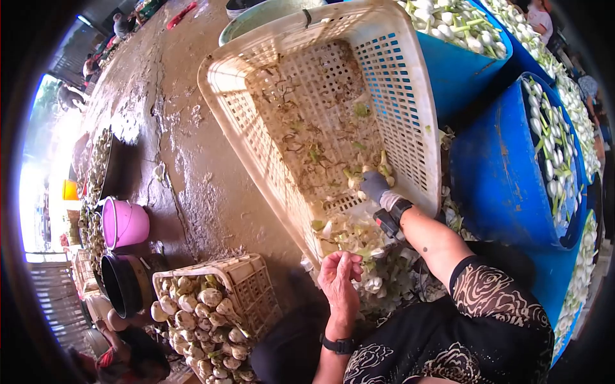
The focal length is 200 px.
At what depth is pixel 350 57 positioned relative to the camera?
446mm

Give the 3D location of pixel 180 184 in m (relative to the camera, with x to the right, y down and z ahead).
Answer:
(-0.629, -0.049, 0.719)

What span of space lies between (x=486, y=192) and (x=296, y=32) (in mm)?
622

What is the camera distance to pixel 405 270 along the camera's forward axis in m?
0.587

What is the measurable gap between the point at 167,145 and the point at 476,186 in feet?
4.281

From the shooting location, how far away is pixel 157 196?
709 mm

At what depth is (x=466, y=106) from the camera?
18.87 inches

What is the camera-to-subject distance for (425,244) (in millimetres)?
343

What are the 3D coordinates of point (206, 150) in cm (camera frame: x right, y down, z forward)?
(-50.0, -19.3, 73.7)

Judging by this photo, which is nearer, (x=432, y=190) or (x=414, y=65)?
(x=414, y=65)

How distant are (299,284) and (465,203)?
25.49 inches

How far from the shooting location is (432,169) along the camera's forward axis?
37.9cm

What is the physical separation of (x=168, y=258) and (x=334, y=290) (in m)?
0.835

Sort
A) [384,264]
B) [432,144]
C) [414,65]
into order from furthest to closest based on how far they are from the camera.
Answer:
[384,264]
[432,144]
[414,65]

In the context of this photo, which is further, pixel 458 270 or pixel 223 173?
pixel 223 173

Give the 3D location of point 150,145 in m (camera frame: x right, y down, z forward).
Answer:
(-0.929, -0.269, 0.740)

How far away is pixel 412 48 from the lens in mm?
235

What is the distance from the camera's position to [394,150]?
53.6cm

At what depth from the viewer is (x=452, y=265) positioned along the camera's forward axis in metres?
0.250

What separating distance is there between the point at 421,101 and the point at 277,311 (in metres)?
0.776

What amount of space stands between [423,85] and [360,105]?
0.267 m

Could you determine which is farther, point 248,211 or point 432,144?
point 248,211

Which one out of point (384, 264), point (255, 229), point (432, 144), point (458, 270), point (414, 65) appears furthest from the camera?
point (255, 229)
